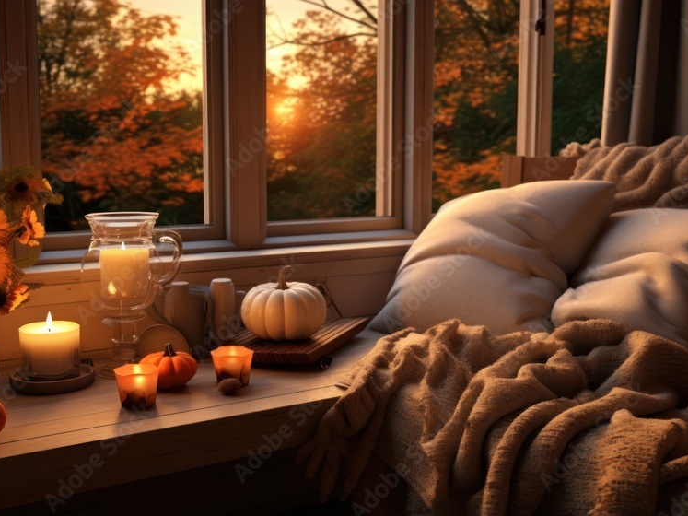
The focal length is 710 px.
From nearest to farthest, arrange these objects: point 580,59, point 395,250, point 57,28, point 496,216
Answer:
1. point 496,216
2. point 395,250
3. point 57,28
4. point 580,59

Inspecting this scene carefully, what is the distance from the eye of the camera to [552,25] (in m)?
2.51

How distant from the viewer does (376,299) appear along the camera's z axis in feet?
6.81

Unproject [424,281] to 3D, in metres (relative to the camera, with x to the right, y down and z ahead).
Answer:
(0.19, 0.06, 1.71)

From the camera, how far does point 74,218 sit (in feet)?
10.2

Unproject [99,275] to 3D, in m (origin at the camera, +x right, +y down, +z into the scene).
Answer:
(-0.51, 0.04, 1.48)

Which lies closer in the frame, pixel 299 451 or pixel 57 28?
pixel 299 451

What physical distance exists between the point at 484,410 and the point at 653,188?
0.98 metres

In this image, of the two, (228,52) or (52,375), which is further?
(228,52)

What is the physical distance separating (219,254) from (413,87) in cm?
82

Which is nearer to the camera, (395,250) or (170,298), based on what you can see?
(170,298)

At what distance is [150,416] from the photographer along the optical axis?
1232 millimetres

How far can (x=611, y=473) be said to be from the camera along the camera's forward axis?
0.96 meters

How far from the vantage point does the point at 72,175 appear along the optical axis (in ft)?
9.81

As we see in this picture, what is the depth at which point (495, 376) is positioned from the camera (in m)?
1.25

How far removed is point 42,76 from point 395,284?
2.01 m

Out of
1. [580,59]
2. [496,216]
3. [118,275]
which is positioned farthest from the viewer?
[580,59]

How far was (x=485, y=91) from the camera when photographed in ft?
13.1

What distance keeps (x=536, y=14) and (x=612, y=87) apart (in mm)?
403

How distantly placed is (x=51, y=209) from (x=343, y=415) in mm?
2340

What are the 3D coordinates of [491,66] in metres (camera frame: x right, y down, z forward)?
(0.82, -1.06, 3.96)

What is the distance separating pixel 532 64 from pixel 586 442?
1793 millimetres

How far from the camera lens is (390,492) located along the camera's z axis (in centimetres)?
130
